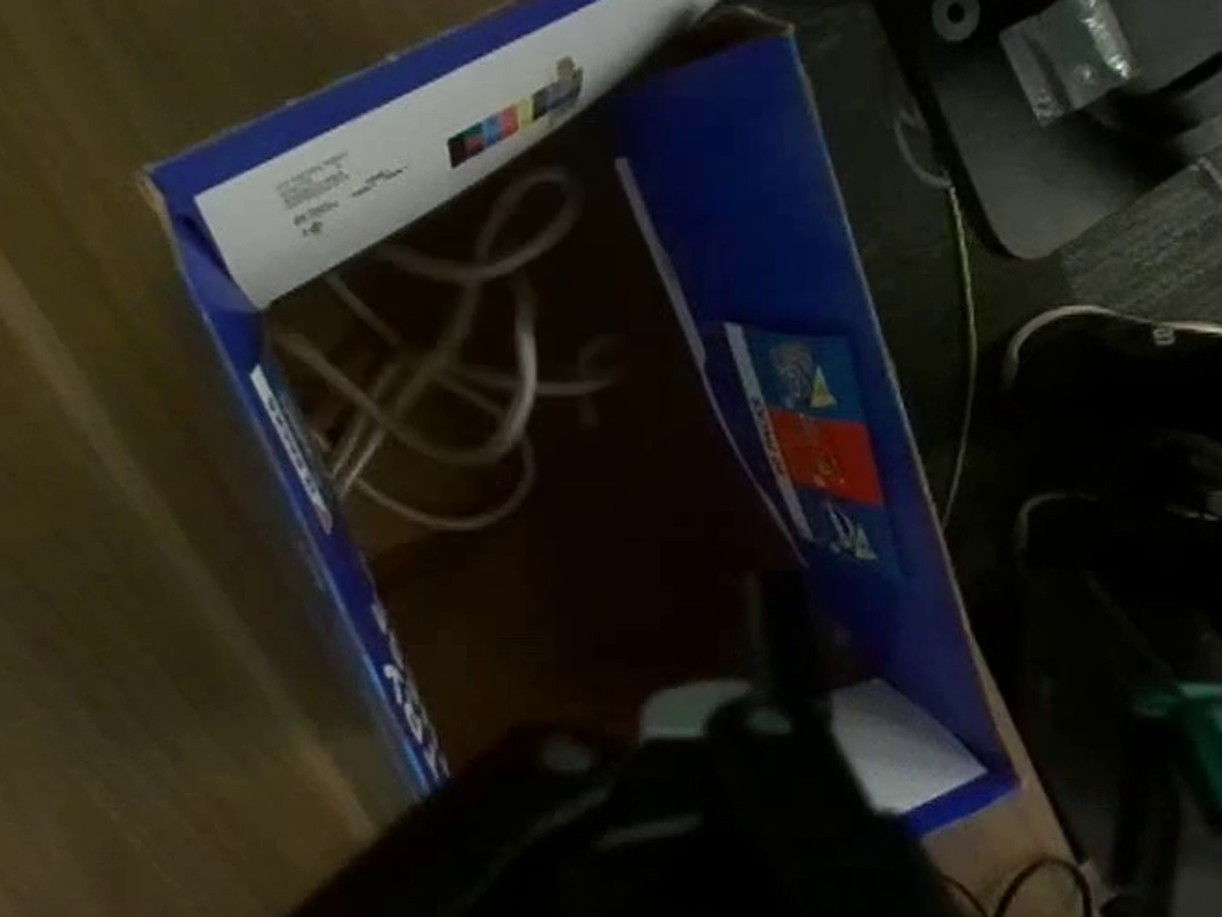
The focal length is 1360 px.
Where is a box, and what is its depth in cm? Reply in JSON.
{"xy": [621, 621], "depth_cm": 60.1}
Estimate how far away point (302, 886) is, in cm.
57.8
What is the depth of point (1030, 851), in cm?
71.1
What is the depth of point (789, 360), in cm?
39.7
